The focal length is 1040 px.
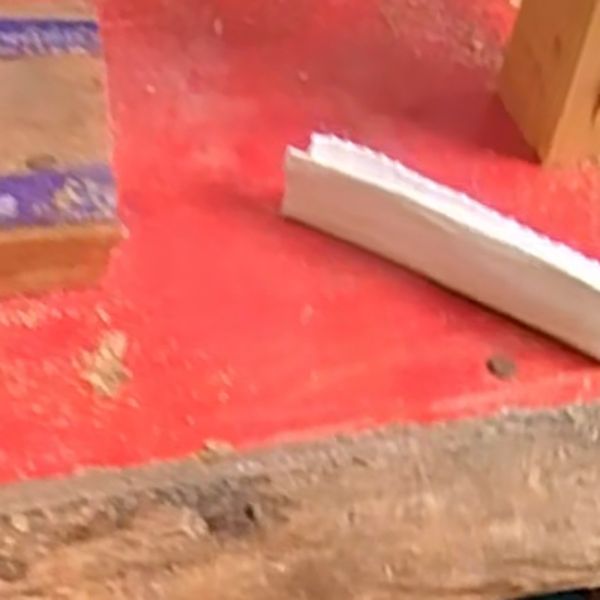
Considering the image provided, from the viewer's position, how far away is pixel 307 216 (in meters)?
0.239

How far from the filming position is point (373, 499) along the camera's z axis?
0.209 meters

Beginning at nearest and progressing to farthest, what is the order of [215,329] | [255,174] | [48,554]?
1. [48,554]
2. [215,329]
3. [255,174]

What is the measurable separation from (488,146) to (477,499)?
3.82 inches

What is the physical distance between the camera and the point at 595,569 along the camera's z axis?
8.15 inches

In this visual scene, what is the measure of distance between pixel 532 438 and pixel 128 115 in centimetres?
12.8

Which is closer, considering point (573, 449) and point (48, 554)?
point (48, 554)

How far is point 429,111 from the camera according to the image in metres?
0.273

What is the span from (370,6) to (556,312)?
0.420 feet

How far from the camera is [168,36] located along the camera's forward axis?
28.8 centimetres

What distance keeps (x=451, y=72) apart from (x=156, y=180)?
9.2cm

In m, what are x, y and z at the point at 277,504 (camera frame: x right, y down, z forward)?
(-0.004, 0.040, 0.207)

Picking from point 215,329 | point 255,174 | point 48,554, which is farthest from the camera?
point 255,174

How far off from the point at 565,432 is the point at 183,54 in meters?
0.144

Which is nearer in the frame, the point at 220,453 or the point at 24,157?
the point at 220,453

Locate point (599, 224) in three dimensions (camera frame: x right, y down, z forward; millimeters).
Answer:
(73, -19, 252)

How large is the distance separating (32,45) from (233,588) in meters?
0.138

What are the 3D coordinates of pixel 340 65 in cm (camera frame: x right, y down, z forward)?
(1.1, -6.5, 28.4)

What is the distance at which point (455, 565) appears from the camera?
7.98 inches

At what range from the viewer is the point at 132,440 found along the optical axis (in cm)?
20.0

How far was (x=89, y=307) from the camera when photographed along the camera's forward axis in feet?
0.725

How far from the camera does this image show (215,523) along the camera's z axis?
204mm
